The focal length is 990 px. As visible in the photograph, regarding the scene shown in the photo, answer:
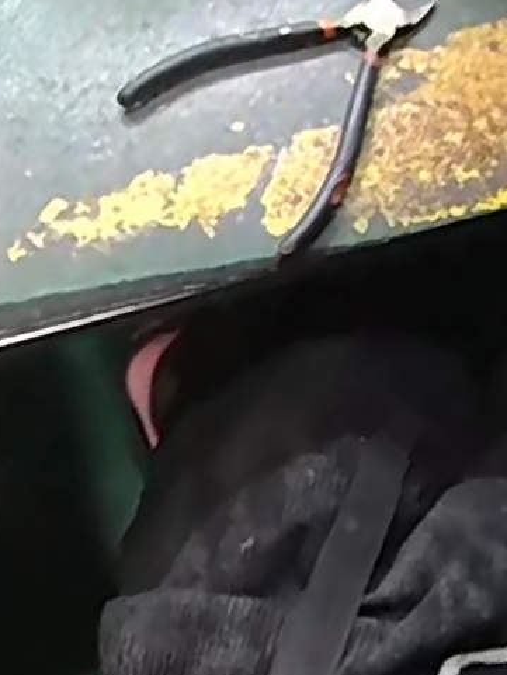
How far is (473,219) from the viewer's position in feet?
1.430

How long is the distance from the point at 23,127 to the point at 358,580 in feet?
0.822

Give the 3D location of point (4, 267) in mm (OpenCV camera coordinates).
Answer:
(-108, -31, 432)

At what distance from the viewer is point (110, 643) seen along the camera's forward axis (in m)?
0.445

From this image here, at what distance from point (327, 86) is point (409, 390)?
16.3 cm

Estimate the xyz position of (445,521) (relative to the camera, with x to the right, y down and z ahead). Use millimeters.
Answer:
(90, 84, 476)

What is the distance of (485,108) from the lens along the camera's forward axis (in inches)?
17.51

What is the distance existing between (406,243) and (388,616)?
0.162 meters

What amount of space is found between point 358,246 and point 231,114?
8.5 centimetres

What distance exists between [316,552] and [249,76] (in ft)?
0.708

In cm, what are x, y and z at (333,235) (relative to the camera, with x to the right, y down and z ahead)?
(3.5, -4.5, 43.1)

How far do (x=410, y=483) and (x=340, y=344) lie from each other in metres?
0.075

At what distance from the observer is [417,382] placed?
516mm

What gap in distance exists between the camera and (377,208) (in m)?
0.434

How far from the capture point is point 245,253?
429mm

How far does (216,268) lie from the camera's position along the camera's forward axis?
16.90 inches

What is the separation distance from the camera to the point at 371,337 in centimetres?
50.5

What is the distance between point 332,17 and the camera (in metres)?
0.452
